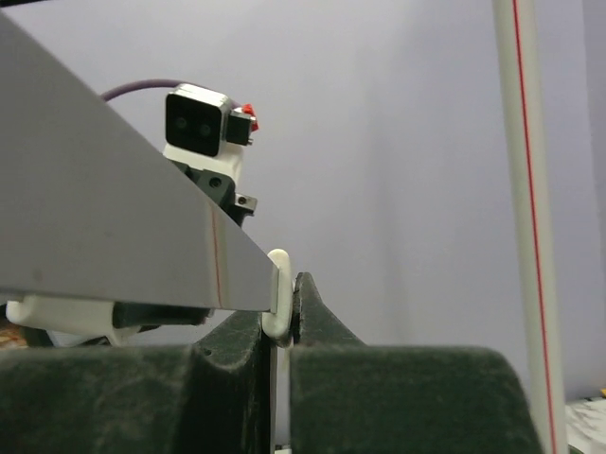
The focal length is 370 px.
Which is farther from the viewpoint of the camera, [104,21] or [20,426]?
[104,21]

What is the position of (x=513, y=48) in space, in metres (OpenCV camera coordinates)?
(0.145, -0.126, 0.256)

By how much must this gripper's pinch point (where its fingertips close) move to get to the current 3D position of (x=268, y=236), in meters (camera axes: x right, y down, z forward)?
(-0.066, -0.006, 0.568)

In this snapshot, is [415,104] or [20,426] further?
[415,104]

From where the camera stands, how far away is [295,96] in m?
0.668

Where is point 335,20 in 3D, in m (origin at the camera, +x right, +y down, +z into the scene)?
(0.052, -0.366, 0.644)

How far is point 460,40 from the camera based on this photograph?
0.644 meters

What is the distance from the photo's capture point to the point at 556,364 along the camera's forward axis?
302 mm

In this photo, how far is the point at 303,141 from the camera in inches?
26.88

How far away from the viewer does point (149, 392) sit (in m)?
0.035

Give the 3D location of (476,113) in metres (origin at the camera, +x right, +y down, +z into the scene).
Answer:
(0.309, -0.211, 0.666)

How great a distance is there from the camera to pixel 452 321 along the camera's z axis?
0.741m

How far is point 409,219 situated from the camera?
706 mm

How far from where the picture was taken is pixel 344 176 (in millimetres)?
693

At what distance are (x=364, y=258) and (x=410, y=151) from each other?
0.218m

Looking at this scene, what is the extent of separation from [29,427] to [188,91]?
261 mm

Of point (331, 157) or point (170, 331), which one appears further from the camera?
point (170, 331)

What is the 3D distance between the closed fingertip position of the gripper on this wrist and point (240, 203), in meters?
0.132

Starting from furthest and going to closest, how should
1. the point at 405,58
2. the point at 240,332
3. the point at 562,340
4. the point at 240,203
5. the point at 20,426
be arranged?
the point at 562,340 > the point at 405,58 > the point at 240,203 > the point at 240,332 > the point at 20,426

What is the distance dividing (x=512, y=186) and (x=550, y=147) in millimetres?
517

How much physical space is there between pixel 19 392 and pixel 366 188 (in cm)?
68.5

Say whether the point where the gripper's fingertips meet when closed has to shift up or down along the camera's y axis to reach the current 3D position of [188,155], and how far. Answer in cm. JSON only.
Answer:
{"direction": "up", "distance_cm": 7.4}

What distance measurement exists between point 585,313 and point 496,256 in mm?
227

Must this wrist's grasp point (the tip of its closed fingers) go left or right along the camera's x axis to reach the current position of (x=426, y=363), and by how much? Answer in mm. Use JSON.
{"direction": "right", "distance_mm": 17}

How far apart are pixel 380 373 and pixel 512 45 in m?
0.297

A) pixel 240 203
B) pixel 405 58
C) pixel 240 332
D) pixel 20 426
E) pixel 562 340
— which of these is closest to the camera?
pixel 20 426

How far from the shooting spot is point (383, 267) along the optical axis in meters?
0.723
